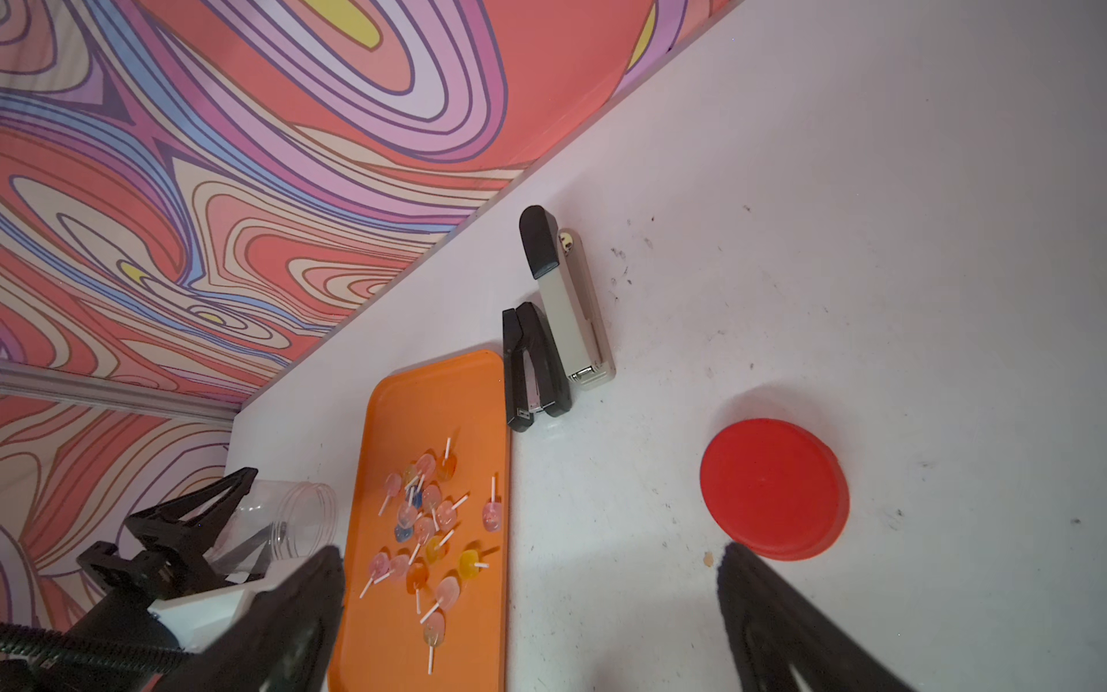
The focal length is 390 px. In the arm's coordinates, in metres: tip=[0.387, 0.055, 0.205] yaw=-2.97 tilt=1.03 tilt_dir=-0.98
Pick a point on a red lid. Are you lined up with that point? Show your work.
Red lid: at (774, 488)
Spot straight below the gripper: (715, 551)
Error right in the image: about 0.042 m
Error up in the image: about 0.030 m
Image right, in the arm's axes = (cos(yaw), sin(yaw)) = (cos(-2.97), sin(-2.97)) = (-0.985, -0.171)
Image up, in the arm's axes = (-sin(yaw), cos(yaw)) = (0.171, -0.985)
Move = error right * image right + error up * image up = 0.042 * (-0.985, -0.171) + 0.030 * (0.171, -0.985) = (-0.036, -0.037) m
New position = tip + move = (0.387, 0.055) + (-0.036, -0.037) = (0.351, 0.018) m
Length of the move = sqrt((-0.036)^2 + (-0.037)^2) = 0.052 m
Lined up (within 0.02 m)? 0.052 >= 0.02, so no
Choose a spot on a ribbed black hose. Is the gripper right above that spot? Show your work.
Ribbed black hose: at (78, 652)
Spot straight below the gripper: (715, 551)
Error right in the image: about -0.332 m
Error up in the image: about -0.055 m
Image right, in the arm's axes = (cos(yaw), sin(yaw)) = (cos(-2.97), sin(-2.97)) = (-0.985, -0.171)
Image up, in the arm's axes = (-sin(yaw), cos(yaw)) = (0.171, -0.985)
Move = error right * image right + error up * image up = -0.332 * (-0.985, -0.171) + (-0.055) * (0.171, -0.985) = (0.318, 0.111) m
New position = tip + move = (0.387, 0.055) + (0.318, 0.111) = (0.705, 0.166) m
Length of the move = sqrt(0.318^2 + 0.111^2) = 0.337 m
Lined up (within 0.02 m)? 0.337 >= 0.02, so no
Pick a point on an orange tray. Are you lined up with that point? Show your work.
Orange tray: at (436, 402)
Spot straight below the gripper: (715, 551)
Error right in the image: about -0.268 m
Error up in the image: about 0.135 m
Image right, in the arm's axes = (cos(yaw), sin(yaw)) = (cos(-2.97), sin(-2.97)) = (-0.985, -0.171)
Image up, in the arm's axes = (-sin(yaw), cos(yaw)) = (0.171, -0.985)
Move = error right * image right + error up * image up = -0.268 * (-0.985, -0.171) + 0.135 * (0.171, -0.985) = (0.287, -0.087) m
New position = tip + move = (0.387, 0.055) + (0.287, -0.087) = (0.674, -0.032) m
Length of the move = sqrt(0.287^2 + (-0.087)^2) = 0.300 m
Lined up (within 0.02 m)? 0.300 >= 0.02, so no
